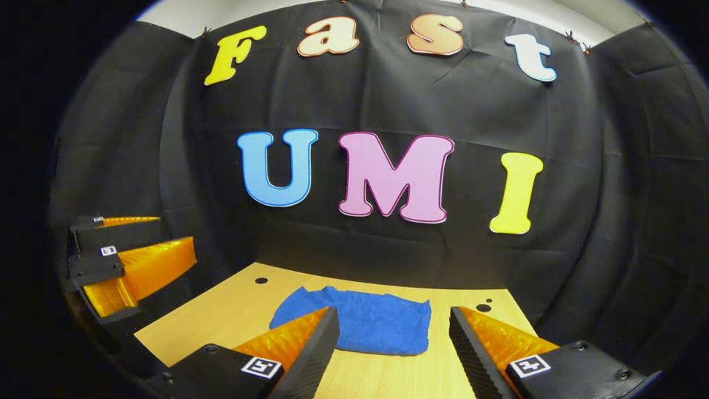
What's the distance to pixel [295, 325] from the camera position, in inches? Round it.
4 in
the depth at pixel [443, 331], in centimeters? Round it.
54 cm
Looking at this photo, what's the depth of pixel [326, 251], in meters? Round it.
0.90 m
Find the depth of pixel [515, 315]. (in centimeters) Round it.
55 cm
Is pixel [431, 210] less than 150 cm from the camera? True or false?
true
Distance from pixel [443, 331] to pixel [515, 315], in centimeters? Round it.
28 cm
